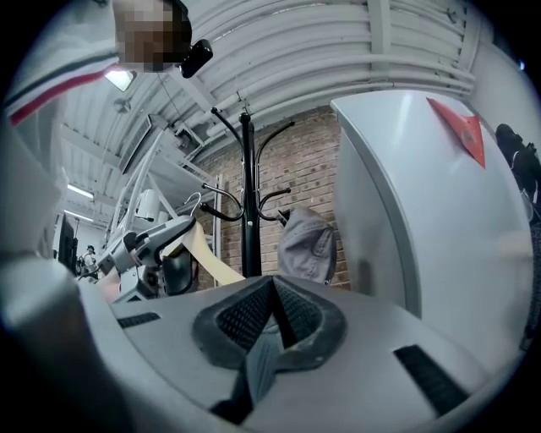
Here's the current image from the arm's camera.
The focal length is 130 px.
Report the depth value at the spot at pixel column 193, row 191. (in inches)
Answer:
40.5 inches
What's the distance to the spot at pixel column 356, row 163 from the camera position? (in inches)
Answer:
9.2 inches
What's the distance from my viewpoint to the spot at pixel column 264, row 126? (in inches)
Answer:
47.0 inches
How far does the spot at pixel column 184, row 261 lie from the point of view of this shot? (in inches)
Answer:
6.6 inches
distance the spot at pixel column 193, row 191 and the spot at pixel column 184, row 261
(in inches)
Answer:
42.1 inches
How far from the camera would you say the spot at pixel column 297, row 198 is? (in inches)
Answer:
33.1 inches
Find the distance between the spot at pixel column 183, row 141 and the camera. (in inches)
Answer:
47.3 inches
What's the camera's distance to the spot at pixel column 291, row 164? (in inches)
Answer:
36.6 inches
